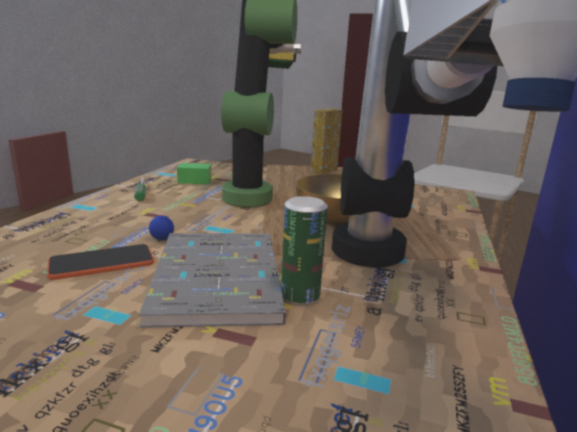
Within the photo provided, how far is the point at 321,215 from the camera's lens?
0.523m

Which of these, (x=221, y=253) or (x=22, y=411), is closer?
(x=22, y=411)

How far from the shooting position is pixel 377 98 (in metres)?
0.594

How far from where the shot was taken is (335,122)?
1204 mm

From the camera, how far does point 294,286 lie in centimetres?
54.9

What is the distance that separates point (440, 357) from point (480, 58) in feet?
1.010

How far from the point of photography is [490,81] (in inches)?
18.29

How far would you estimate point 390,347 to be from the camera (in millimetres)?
486

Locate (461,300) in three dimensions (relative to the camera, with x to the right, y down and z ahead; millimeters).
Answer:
(235, 115, 594)

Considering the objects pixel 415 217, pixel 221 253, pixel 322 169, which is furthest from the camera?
pixel 322 169

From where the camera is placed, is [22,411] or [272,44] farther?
[272,44]

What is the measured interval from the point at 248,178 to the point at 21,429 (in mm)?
638

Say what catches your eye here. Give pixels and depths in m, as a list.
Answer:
- ball [160, 227]: 0.712 m
- bottle [550, 46]: 0.203 m
- box [325, 141]: 1.189 m
- book [215, 282]: 0.568 m

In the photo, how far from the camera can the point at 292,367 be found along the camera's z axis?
0.445 metres

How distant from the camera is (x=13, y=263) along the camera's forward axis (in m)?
0.629

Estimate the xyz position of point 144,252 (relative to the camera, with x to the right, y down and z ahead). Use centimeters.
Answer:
(-22.6, 5.7, 66.8)

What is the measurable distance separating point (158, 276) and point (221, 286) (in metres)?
0.090

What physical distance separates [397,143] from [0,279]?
1.929ft
